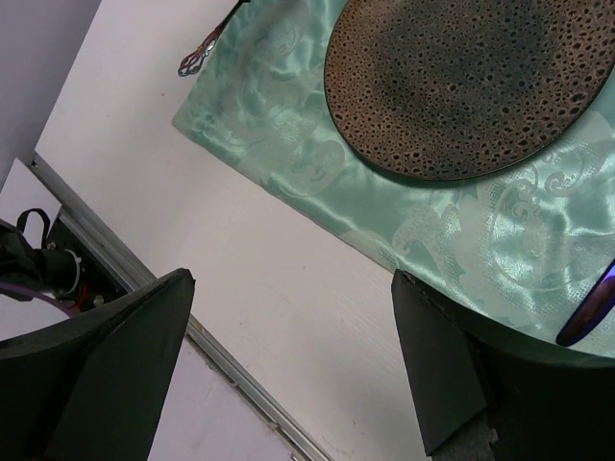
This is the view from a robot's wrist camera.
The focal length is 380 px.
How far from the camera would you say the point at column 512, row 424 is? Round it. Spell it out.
Six centimetres
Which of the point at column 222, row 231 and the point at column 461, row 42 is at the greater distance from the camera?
The point at column 222, row 231
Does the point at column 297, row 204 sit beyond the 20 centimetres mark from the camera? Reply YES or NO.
YES
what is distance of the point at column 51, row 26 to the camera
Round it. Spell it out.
Sixty-four centimetres
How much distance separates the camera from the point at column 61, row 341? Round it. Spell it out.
Eight centimetres
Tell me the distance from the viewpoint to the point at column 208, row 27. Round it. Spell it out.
Fifty centimetres
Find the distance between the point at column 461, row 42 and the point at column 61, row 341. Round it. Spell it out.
Thirty-eight centimetres
